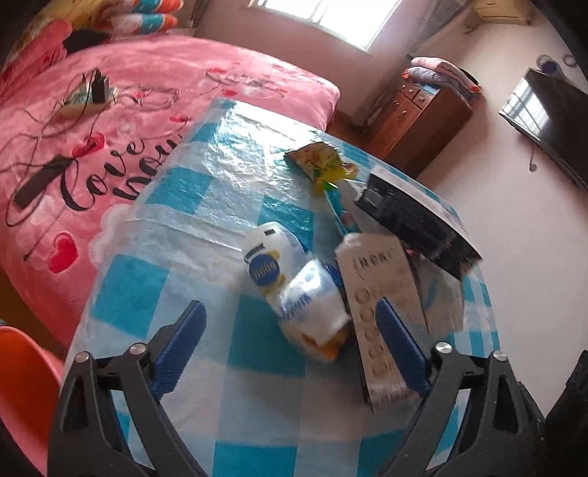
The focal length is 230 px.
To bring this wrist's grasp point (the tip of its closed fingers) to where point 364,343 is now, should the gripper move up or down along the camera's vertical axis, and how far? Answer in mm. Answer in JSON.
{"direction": "down", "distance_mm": 38}

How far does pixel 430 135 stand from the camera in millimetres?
1210

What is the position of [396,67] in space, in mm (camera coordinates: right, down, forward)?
(1116, -1809, 1651)

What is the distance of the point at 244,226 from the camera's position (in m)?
0.200

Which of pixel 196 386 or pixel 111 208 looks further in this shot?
pixel 111 208

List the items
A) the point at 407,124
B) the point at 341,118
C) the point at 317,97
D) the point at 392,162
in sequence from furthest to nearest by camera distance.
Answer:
1. the point at 341,118
2. the point at 392,162
3. the point at 407,124
4. the point at 317,97

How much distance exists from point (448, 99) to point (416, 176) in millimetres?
663

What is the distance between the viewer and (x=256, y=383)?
0.130 meters

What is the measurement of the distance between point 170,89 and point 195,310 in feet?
2.210

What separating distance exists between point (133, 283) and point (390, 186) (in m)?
0.210

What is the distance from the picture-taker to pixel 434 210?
0.540 ft

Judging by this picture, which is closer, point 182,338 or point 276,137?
point 182,338

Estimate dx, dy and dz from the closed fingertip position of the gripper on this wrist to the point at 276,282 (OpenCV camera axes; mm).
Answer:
(-9, -7, 14)

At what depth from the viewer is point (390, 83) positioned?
1785 mm

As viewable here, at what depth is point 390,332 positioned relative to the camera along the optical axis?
9.0 centimetres

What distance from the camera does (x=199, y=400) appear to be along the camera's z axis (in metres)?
0.108

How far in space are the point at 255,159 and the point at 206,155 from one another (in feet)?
0.198

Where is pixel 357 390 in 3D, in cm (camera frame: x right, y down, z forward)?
(5.5, 12.4, 15.0)

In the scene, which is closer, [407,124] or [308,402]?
[308,402]

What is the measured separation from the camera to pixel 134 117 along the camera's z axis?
0.367 meters

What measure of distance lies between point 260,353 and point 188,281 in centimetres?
7.3

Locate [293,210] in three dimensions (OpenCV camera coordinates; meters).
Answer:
(0.004, -0.032, 0.237)

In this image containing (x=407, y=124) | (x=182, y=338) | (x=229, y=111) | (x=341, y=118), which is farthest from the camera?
(x=341, y=118)

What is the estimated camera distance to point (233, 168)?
0.785ft

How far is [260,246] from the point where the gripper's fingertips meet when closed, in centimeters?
4.4

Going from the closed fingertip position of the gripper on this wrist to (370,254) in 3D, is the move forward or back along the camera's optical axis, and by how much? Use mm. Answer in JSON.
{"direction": "forward", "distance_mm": 33}

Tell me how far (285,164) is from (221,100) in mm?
192
